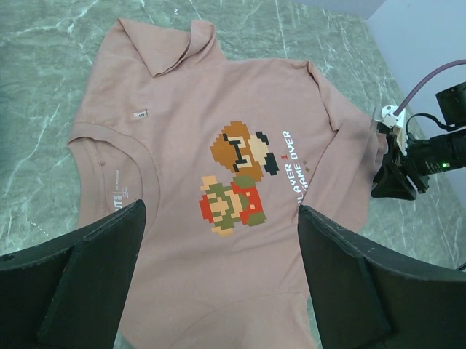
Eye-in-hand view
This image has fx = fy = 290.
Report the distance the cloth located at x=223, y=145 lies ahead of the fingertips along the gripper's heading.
24.2 cm
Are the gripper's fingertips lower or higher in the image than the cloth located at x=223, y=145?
lower
